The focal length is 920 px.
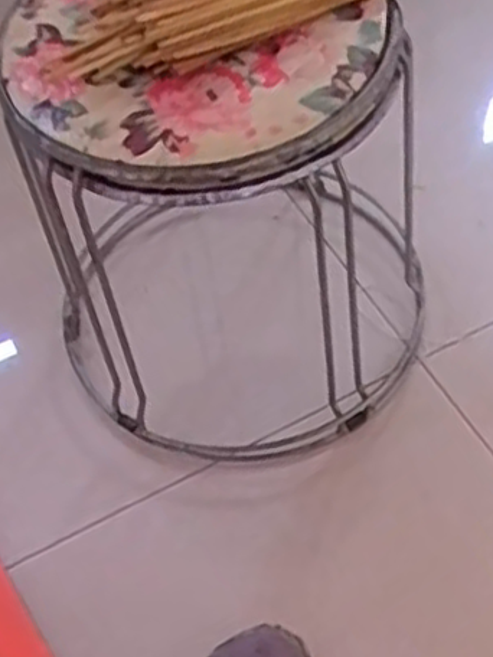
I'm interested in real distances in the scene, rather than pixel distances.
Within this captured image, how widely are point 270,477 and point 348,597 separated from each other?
130 millimetres

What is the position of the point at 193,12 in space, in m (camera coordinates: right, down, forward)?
(-0.033, -0.202, 0.602)

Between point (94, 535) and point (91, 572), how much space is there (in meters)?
0.034

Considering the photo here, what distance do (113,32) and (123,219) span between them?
0.392 metres

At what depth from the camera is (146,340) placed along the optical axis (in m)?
1.052

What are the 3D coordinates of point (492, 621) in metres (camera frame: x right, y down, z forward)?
(0.200, 0.239, 0.735)

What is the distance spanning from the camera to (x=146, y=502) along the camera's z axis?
829 mm

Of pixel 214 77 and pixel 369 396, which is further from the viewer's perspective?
pixel 369 396

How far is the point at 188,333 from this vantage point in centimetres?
105.0

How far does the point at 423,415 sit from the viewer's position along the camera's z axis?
2.799 feet

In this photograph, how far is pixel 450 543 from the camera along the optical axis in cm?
77.7

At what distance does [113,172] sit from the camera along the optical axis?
602mm

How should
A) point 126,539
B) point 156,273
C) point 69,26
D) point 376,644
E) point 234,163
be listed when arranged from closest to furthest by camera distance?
point 234,163 → point 69,26 → point 376,644 → point 126,539 → point 156,273

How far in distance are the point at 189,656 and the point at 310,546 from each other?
138mm

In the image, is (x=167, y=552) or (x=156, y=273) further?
(x=156, y=273)

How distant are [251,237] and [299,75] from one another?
414 millimetres

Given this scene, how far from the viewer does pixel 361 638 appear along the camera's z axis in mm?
744

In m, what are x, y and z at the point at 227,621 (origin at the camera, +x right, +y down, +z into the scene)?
(-0.016, 0.245, 0.763)

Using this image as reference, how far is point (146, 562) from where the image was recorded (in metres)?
0.801

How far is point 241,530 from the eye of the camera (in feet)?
2.660

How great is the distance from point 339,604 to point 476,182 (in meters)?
0.538

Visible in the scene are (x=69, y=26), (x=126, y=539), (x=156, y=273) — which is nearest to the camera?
(x=69, y=26)

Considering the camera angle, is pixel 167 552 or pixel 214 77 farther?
pixel 167 552
